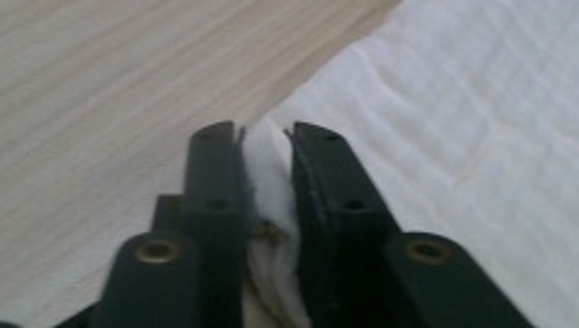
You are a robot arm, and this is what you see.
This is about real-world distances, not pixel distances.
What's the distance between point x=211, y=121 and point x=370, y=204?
Estimated: 0.057 meters.
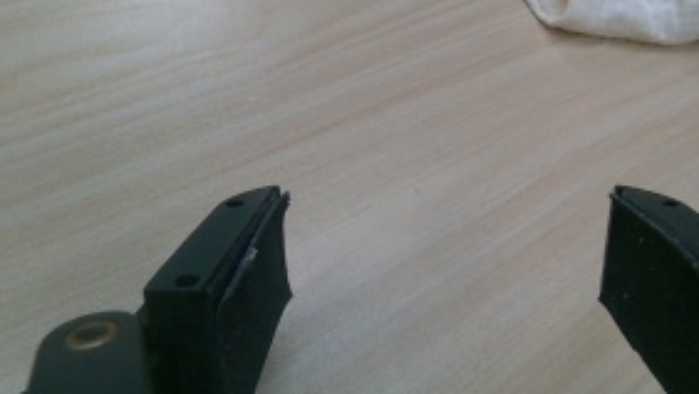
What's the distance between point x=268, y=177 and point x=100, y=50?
Estimated: 0.063 meters.
